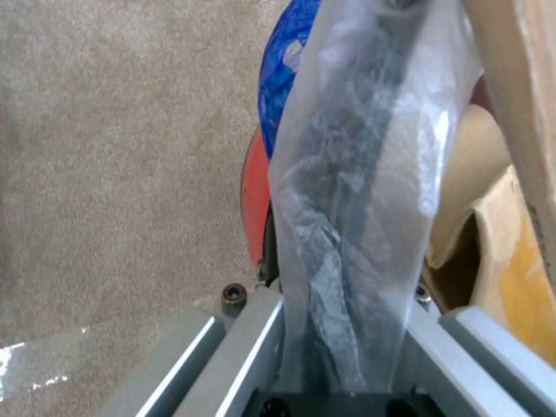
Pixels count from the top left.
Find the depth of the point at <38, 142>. 362 mm
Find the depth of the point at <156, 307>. 366 mm
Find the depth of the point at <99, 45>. 395 mm
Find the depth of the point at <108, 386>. 340 mm
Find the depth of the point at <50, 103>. 372 mm
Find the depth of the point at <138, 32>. 408 mm
